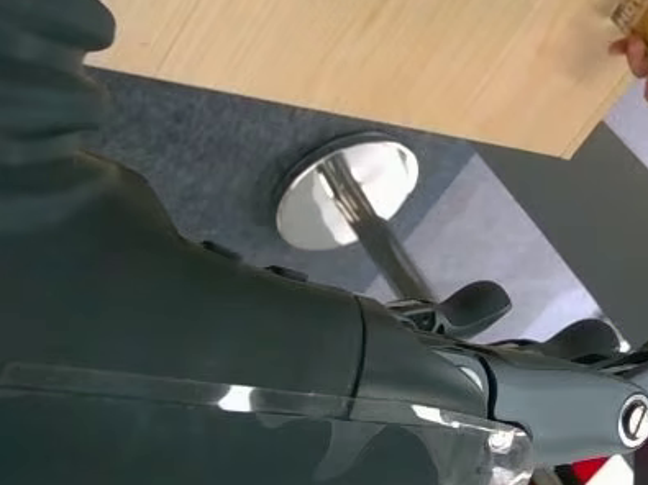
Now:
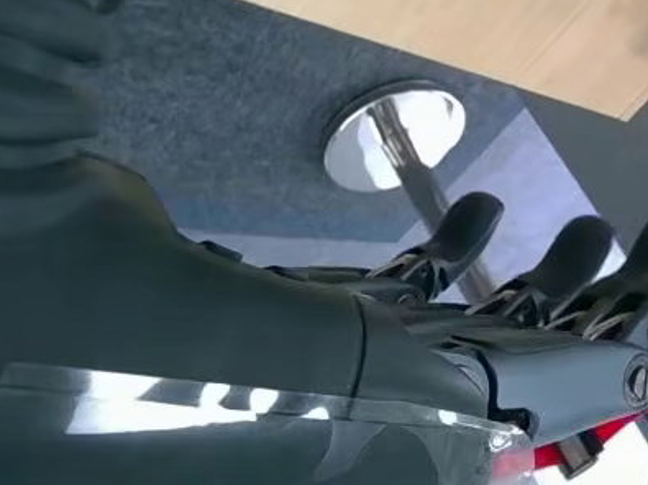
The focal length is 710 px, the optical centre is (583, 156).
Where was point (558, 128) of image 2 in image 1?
[508, 170]
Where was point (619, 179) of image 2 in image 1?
[575, 214]
